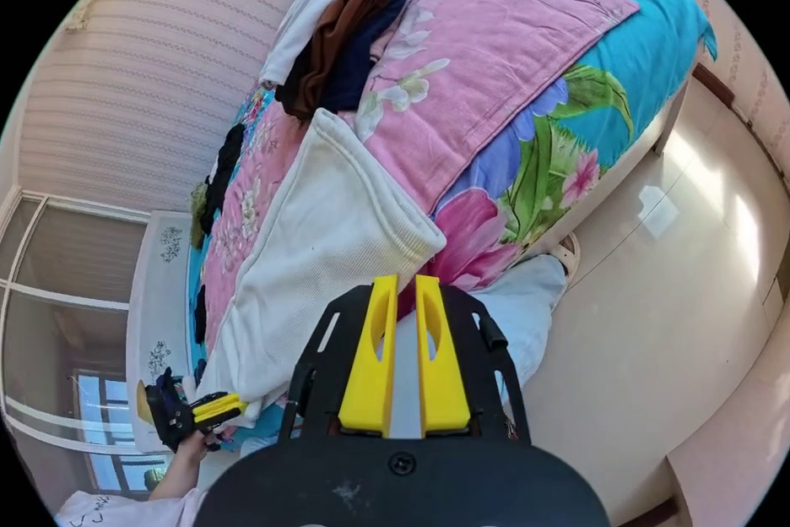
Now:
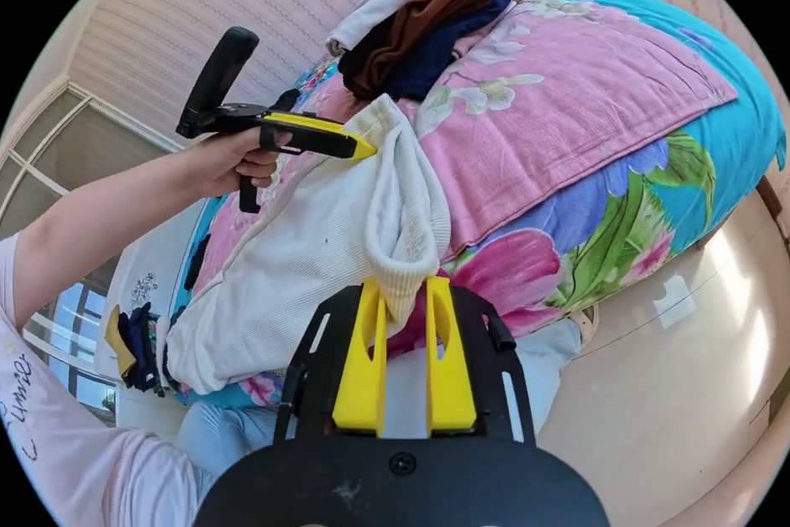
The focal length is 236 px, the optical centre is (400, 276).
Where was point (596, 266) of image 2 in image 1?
[530, 200]
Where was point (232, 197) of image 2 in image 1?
[213, 243]
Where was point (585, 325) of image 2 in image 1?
[567, 257]
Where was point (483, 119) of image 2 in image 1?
[408, 113]
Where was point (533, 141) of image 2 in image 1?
[450, 120]
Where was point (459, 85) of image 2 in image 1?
[383, 87]
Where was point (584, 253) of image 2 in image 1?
[515, 193]
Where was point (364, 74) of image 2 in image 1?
[300, 100]
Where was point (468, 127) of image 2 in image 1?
[398, 124]
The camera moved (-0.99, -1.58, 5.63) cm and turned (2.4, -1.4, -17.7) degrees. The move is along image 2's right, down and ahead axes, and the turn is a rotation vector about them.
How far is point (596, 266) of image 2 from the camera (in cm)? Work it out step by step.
In image 1: (530, 200)
Lens distortion: too large to triangulate
Depth by eye ≈ 16.4 cm
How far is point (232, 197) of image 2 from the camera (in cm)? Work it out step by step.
In image 1: (213, 243)
Lens distortion: too large to triangulate
Depth by eye ≈ 87.7 cm
